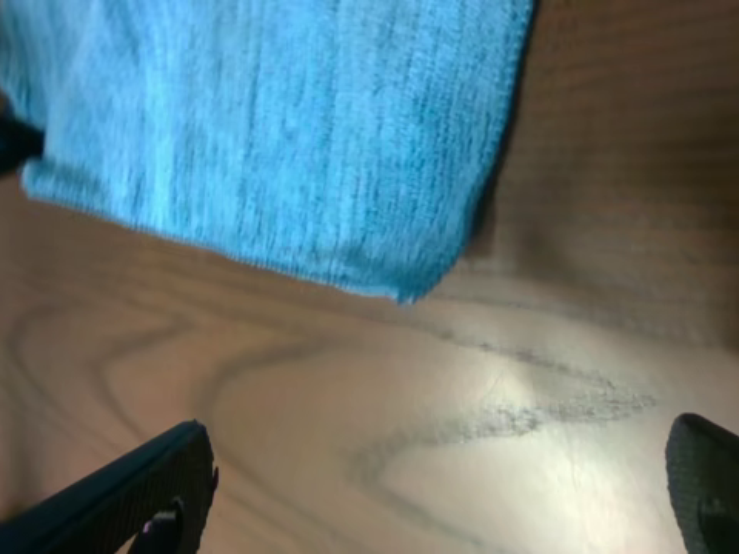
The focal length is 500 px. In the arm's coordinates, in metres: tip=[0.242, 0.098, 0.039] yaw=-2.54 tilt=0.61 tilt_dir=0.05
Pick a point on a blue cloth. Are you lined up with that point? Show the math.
Blue cloth: pixel (271, 128)
Going straight down, the gripper lands at: (528, 379)
Offset right in the image ~ -0.094 m
Offset up in the image ~ 0.075 m
Image right, in the arm's axes = (cos(yaw), sin(yaw)) = (cos(-2.54), sin(-2.54)) = (-0.824, -0.566)
Image up, in the arm's axes = (-sin(yaw), cos(yaw)) = (0.566, -0.824)
Move = offset right * image right + offset up * image up = -0.094 * (-0.824, -0.566) + 0.075 * (0.566, -0.824) = (0.120, -0.009) m
New position = tip + move = (0.242, 0.098) + (0.120, -0.009) = (0.362, 0.089) m
Distance to move = sqrt(0.120**2 + (-0.009)**2) = 0.120 m
Lined up (within 0.02 m)? 0.120 >= 0.02, so no
